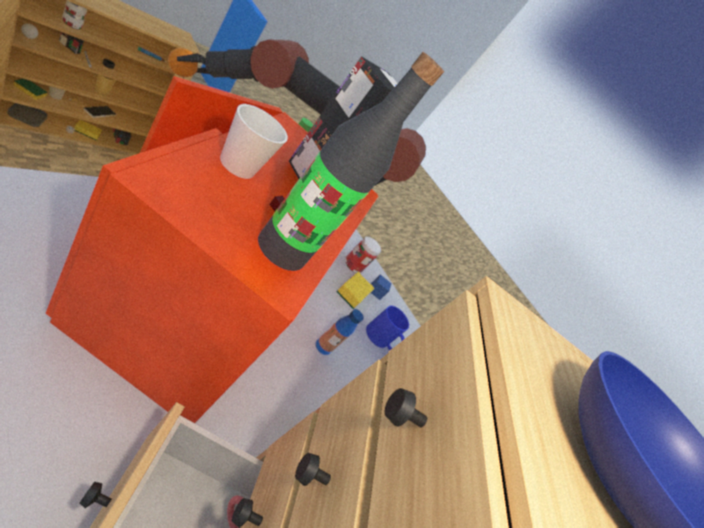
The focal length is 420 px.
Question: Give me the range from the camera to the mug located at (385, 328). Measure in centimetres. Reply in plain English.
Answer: The mug located at (385, 328) has a depth from the camera of 105.2 centimetres.

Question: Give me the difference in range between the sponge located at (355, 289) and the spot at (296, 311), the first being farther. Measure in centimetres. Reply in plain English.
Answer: The distance from the camera to the sponge located at (355, 289) exceeds that to the spot at (296, 311) by 60.7 centimetres.

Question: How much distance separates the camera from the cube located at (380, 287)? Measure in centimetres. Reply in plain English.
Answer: Looking through the camera, the cube located at (380, 287) is about 120.7 centimetres away.

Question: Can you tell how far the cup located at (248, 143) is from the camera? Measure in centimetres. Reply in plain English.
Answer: The cup located at (248, 143) lies at roughly 58.5 centimetres from the camera.

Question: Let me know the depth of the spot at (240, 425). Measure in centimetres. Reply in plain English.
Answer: In camera coordinates, the spot at (240, 425) has a depth of 71.7 centimetres.

